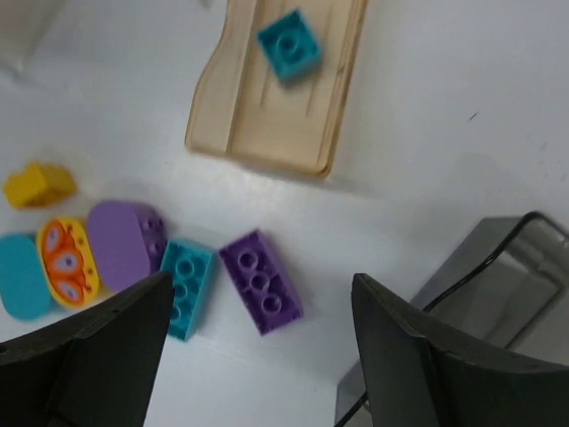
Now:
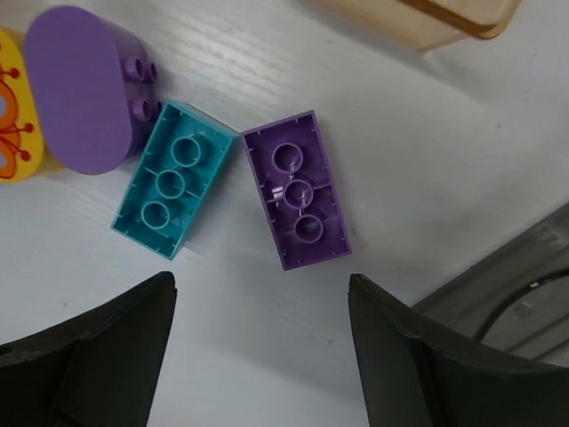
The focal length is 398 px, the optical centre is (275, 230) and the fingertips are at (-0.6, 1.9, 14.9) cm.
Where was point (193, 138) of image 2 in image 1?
[189, 259]
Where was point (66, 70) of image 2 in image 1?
[109, 234]
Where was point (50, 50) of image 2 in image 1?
[100, 225]
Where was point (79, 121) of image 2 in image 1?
[118, 262]
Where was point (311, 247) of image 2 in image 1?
[276, 317]
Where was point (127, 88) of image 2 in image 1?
[145, 237]
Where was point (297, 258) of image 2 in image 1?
[268, 326]
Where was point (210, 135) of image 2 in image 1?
[198, 255]
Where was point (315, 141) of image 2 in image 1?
[262, 247]
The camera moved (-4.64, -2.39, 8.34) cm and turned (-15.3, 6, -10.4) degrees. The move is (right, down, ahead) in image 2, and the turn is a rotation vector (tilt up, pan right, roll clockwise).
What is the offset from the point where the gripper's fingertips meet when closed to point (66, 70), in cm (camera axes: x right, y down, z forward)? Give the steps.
Match in image 1: (109, 234)
Lens distortion: small, but the point shifts too little to triangulate reliably
Depth by eye ≈ 15.2 cm
Right of the camera = (x - centre x) · depth / focal length = (66 - 275) · 15.2 / 398 = -8.0 cm
Down from the camera = (y - centre y) · depth / focal length = (70 - 230) · 15.2 / 398 = -6.1 cm
Offset = (right, down, depth) - fingertips = (-8.0, -6.1, 15.2) - (-0.6, 1.9, 14.9) = (-7.4, -8.0, 0.3) cm
Between the fingers? no
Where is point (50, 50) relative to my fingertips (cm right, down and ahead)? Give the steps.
Match in image 1: (100, 225)
Lens distortion: small, but the point shifts too little to triangulate reliably
Depth by eye ≈ 15.0 cm
Right of the camera ≈ -8.6 cm
Down from the camera ≈ -6.9 cm
Offset = (right, down, depth) - fingertips = (-8.6, -6.9, 15.0) - (-0.6, 1.9, 14.9) = (-8.0, -8.8, 0.1) cm
Between the fingers? no
